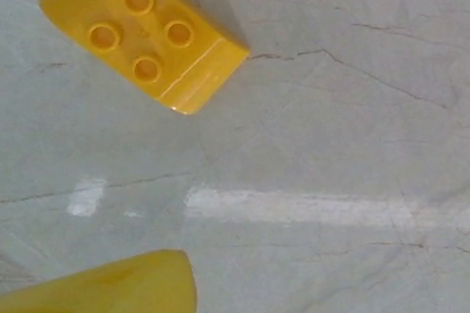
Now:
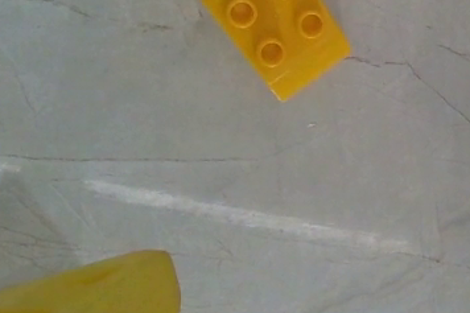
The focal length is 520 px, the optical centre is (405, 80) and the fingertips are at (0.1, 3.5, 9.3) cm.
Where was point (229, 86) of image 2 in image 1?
[140, 108]
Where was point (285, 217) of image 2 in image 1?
[237, 223]
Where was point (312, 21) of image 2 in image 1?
[179, 30]
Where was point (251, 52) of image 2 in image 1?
[128, 72]
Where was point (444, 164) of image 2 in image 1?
[397, 146]
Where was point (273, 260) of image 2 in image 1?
[239, 266]
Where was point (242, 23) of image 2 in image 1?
[106, 47]
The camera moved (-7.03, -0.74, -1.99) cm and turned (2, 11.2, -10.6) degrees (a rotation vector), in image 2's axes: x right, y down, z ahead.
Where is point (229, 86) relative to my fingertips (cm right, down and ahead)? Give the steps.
Match in image 1: (140, 108)
Lens distortion: small
With the camera's turn undone = (140, 108) rotated by (-2, -11.2, 10.6) degrees = (-7, 65)
Disparity in x = -7 - 229 = -236 px
Pixels from centre = -7 - 405 = -412 px
Depth = (focal length · move right - pixels from centre · move ahead) / disparity = (520 · (-7.03) - (-412) · (-1.99)) / (-236) = (-3655.6 - 819.88) / (-236) = -4475.48 / (-236) = 19.0 cm
Right of the camera = (x - centre x) · depth / focal length = (229 - 405) · 19.0 / 520 = -6.4 cm
Down from the camera = (y - centre y) · depth / focal length = (86 - 80) · 19.0 / 520 = 0.2 cm
From the fingertips = (right, down, depth) - fingertips = (-6.4, 0.2, 19.0) - (0.1, 3.5, 9.3) = (-6.5, -3.3, 9.7) cm
Between the fingers? no
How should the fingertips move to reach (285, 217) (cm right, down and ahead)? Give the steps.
Match in image 1: (237, 223)
Lens distortion: small
With the camera's turn undone = (237, 223) rotated by (-2, -11.2, 10.6) degrees = (85, 210)
Disparity in x = 85 - 285 = -200 px
Pixels from centre = 85 - 405 = -320 px
Depth = (focal length · move right - pixels from centre · move ahead) / disparity = (520 · (-7.03) - (-320) · (-1.99)) / (-200) = (-3655.6 - 636.8) / (-200) = -4292.4 / (-200) = 21.5 cm
Right of the camera = (x - centre x) · depth / focal length = (285 - 405) · 21.5 / 520 = -5.0 cm
Down from the camera = (y - centre y) · depth / focal length = (217 - 80) · 21.5 / 520 = 5.7 cm
From the fingertips = (right, down, depth) - fingertips = (-5.0, 5.7, 21.5) - (0.1, 3.5, 9.3) = (-5.1, 2.2, 12.2) cm
Between the fingers? no
